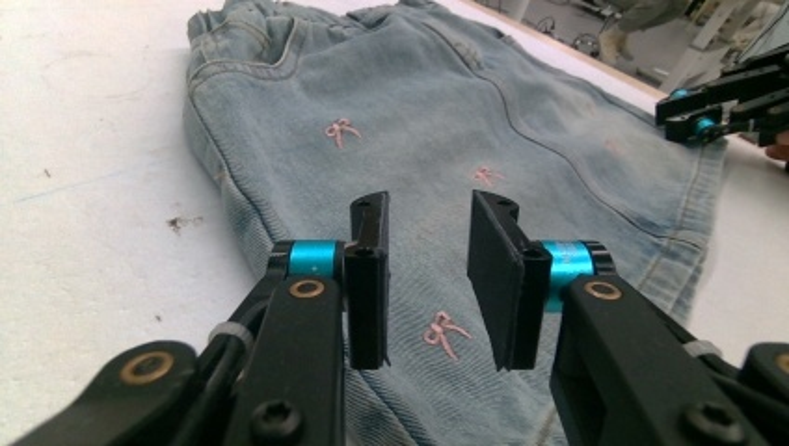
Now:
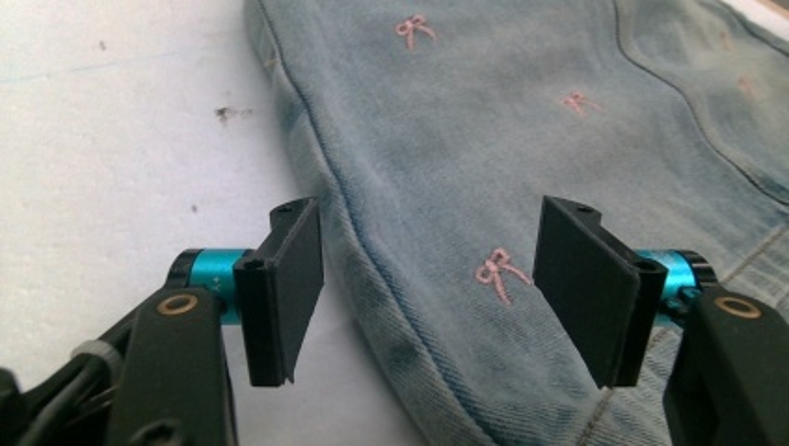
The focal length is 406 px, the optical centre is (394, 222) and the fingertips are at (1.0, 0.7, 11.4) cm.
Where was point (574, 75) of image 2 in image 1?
[478, 153]
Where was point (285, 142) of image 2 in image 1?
[239, 243]
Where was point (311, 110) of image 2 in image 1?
[262, 214]
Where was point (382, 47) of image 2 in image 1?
[315, 148]
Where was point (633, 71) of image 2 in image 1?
[525, 144]
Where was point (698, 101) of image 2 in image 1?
[578, 162]
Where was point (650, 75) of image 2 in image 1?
[538, 145]
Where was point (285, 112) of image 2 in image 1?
[238, 217]
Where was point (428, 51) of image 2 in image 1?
[356, 147]
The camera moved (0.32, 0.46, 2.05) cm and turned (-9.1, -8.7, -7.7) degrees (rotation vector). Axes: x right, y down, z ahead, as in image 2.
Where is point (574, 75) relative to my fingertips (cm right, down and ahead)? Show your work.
Match in image 1: (478, 153)
Lens distortion: small
With the camera's turn undone = (478, 153) rotated by (9.1, 8.7, 7.7) degrees = (564, 97)
Disparity in y = 97 - 75 = 22 px
Pixels from centre = 97 - 222 = -125 px
Depth = (focal length * move down - pixels from centre * move ahead) / disparity = (406 * 0.46 - (-125) * 2.05) / 22 = (186.76 - (-256.25)) / 22 = 443.01 / 22 = 20.1 cm
Right of the camera ≈ 9.0 cm
Down from the camera ≈ -7.4 cm
From the fingertips = (right, down, depth) - fingertips = (9.0, -7.4, 20.1) - (1.0, 0.7, 11.4) = (8.0, -8.1, 8.7) cm
Would the fingertips close on that exact spot? no
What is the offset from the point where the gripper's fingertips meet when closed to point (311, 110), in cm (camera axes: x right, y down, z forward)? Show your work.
Match in image 1: (262, 214)
Lens distortion: small
With the camera's turn undone = (262, 214) rotated by (9.1, 8.7, 7.7) degrees = (332, 137)
Disparity in y = 137 - 110 = 27 px
Pixels from centre = 137 - 222 = -85 px
Depth = (focal length * move down - pixels from centre * move ahead) / disparity = (406 * 0.46 - (-85) * 2.05) / 27 = (186.76 - (-174.25)) / 27 = 361.01 / 27 = 13.4 cm
Right of the camera = (x - centre x) * depth / focal length = (311 - 394) * 13.4 / 406 = -2.7 cm
Down from the camera = (y - centre y) * depth / focal length = (110 - 222) * 13.4 / 406 = -3.7 cm
From the fingertips = (right, down, depth) - fingertips = (-2.7, -3.7, 13.4) - (1.0, 0.7, 11.4) = (-3.7, -4.4, 2.0) cm
Would the fingertips close on that exact spot? no
